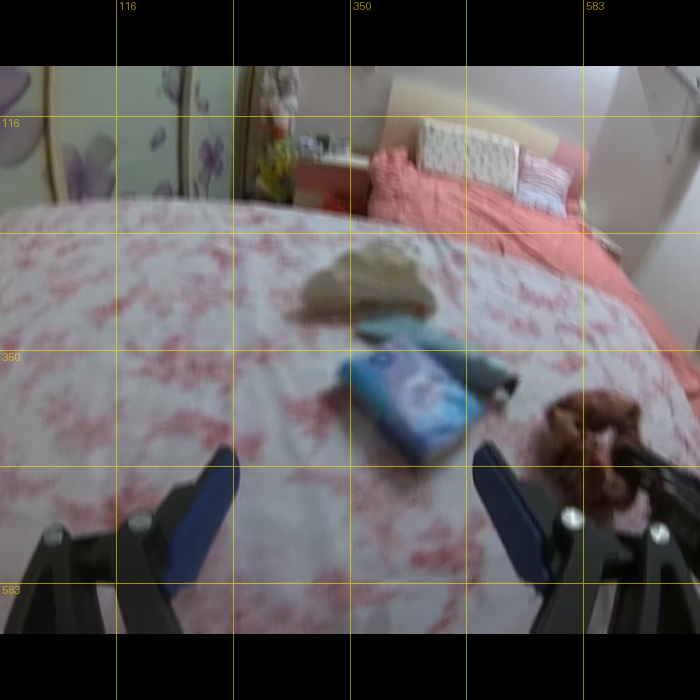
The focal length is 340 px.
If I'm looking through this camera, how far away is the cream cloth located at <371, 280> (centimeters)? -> 24.7
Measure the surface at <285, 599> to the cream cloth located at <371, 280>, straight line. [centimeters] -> 21.0
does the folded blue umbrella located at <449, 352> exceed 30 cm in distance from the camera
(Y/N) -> N
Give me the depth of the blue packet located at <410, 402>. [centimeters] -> 17.4
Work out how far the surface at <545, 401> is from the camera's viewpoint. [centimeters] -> 22.4
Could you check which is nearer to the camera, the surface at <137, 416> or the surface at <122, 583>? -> surface at <122, 583>
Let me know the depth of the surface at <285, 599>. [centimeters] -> 11.2
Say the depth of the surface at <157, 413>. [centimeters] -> 16.7
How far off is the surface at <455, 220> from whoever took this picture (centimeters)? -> 123.0
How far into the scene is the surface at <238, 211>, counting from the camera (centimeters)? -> 37.1
